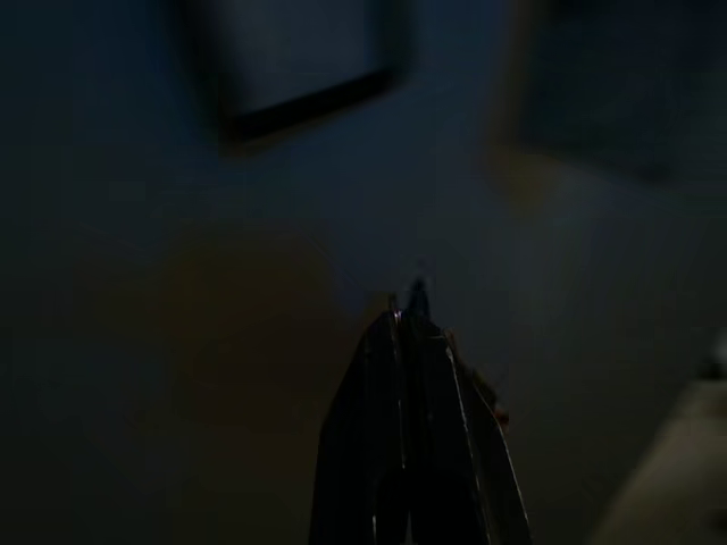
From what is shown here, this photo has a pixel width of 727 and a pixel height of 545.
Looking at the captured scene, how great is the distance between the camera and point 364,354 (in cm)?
8.8

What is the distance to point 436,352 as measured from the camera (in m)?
0.09

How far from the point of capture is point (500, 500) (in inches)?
2.55

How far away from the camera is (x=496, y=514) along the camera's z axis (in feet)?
0.21
